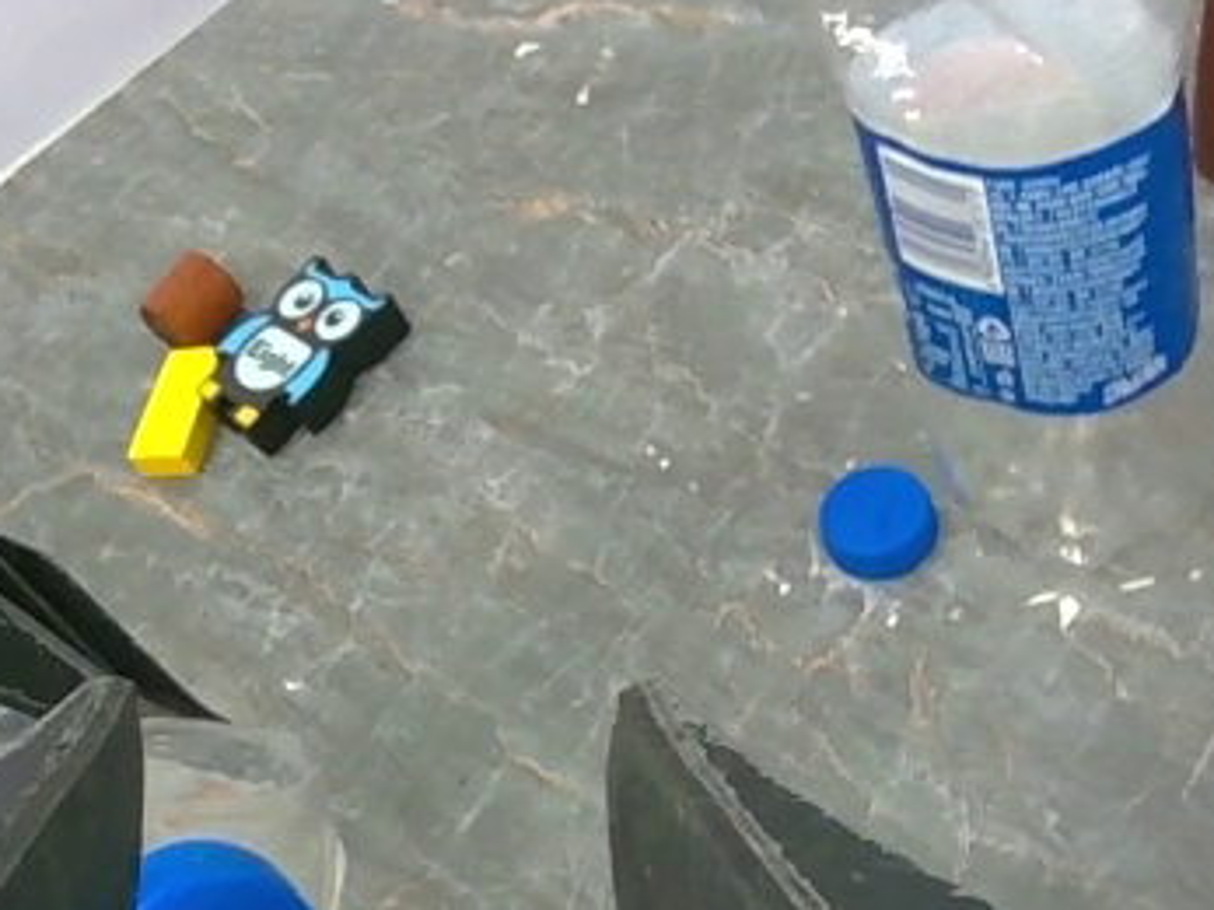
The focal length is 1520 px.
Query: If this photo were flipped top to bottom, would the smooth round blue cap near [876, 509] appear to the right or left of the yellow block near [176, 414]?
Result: right
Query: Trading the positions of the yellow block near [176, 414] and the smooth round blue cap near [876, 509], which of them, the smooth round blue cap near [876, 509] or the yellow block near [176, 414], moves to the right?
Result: the yellow block
